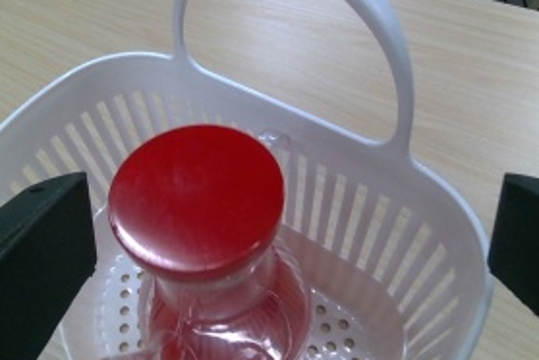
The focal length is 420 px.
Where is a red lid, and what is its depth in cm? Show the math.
Position in the image: (198, 186)
Edge pixels: (109, 204), (283, 204)
Apparent span = 283 - 109 = 174 px
True span ~ 4.2 cm
Distance from the camera = focal length * true span / apparent span = 420 * 4.2 / 174 = 10.1 cm
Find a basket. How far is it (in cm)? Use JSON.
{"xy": [381, 233], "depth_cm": 15.4}
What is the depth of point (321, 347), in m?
0.187
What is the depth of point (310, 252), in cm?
19.4
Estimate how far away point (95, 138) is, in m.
0.191
